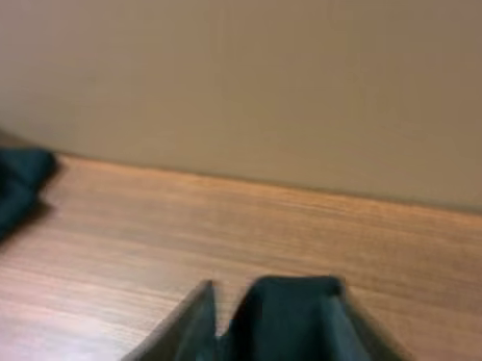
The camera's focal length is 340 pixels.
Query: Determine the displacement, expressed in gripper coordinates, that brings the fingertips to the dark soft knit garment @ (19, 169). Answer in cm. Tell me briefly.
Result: Shift 27.4 cm left, 7.3 cm down and 25.1 cm forward.
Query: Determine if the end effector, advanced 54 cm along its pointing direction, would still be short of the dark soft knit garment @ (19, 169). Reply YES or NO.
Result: NO
